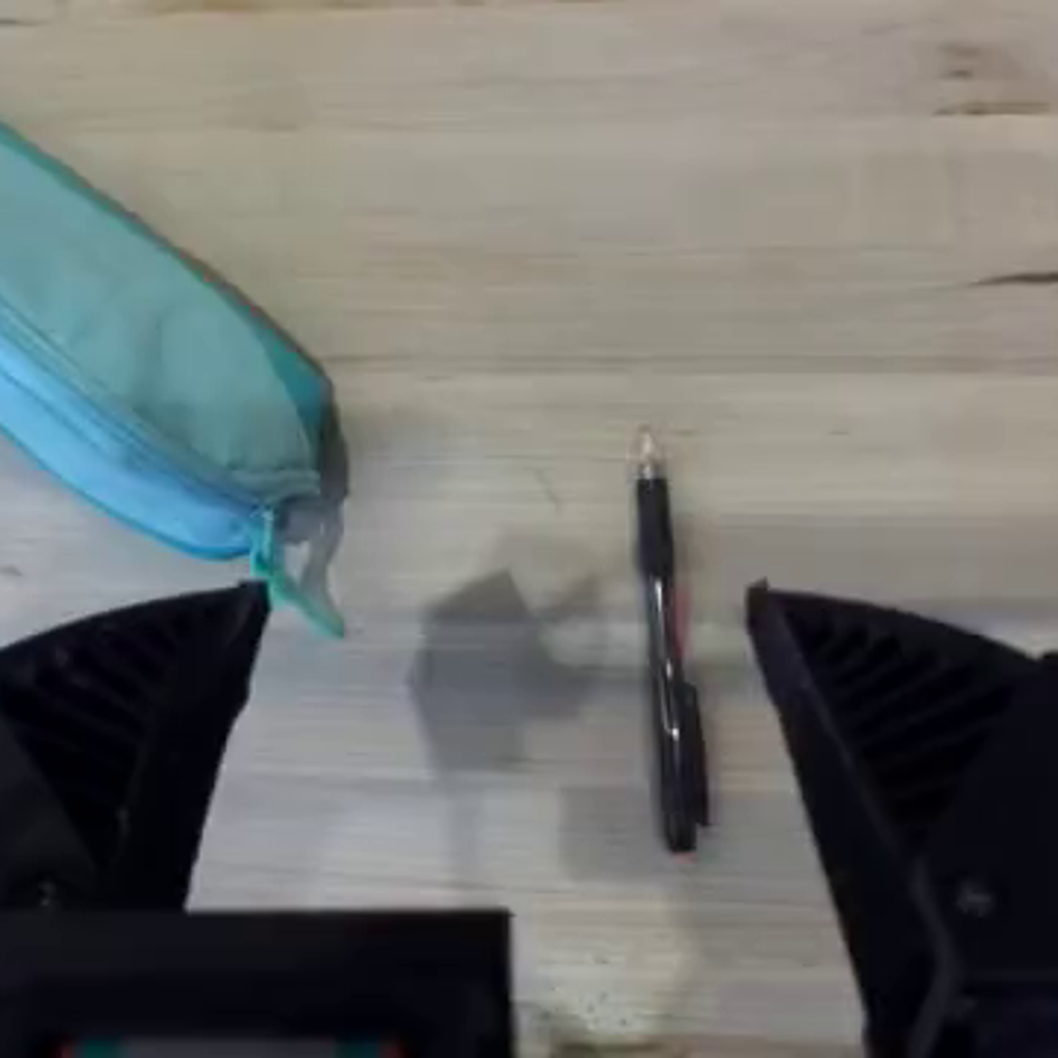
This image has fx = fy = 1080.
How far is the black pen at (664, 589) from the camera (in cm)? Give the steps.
Real size ≈ 14.3 cm
Edge pixels: (653, 435), (685, 851)
Size in pixels = √((685 - 653)² + (851 - 435)²) = 417 px
Distance from the camera = focal length · real size / size in pixels = 1080 · 14.3 / 417 = 37.0 cm
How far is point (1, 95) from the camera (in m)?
0.411
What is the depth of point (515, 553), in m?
0.383
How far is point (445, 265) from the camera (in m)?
0.392
